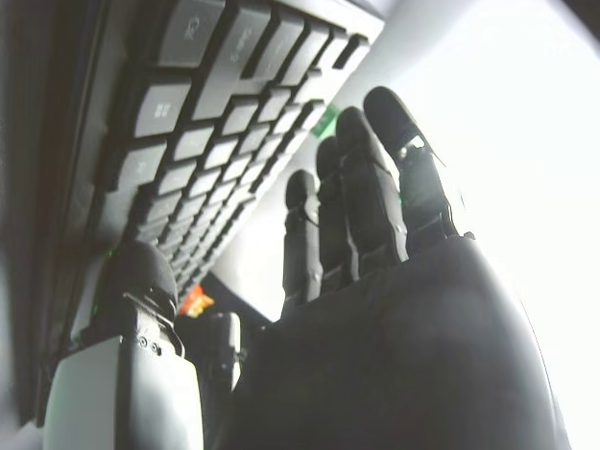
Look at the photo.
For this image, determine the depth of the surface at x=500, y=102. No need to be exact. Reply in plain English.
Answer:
It's roughly 367 millimetres from the lens.
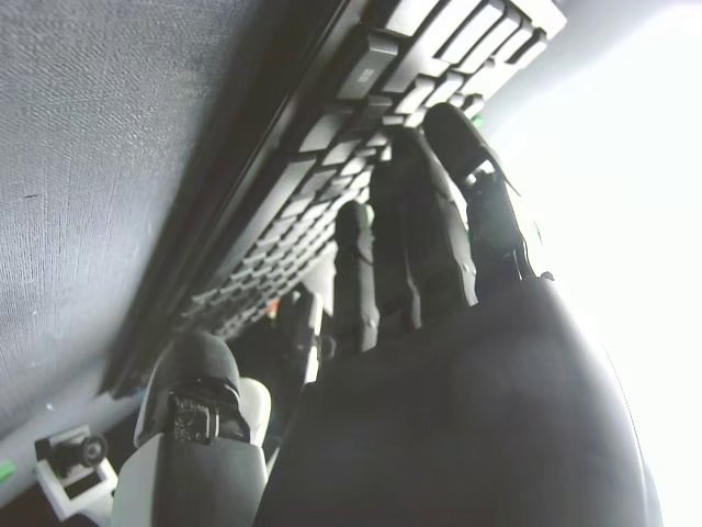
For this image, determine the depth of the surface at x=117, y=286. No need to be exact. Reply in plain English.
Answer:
It's roughly 172 millimetres from the lens.
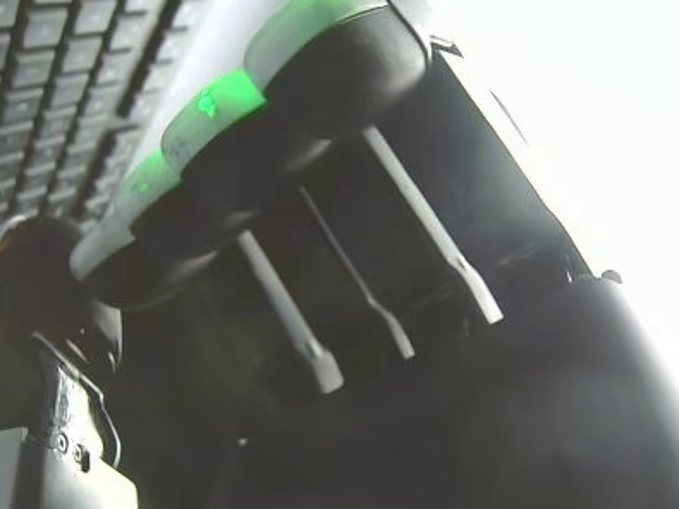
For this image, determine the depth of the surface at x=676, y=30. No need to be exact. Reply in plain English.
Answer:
It's roughly 408 millimetres from the lens.
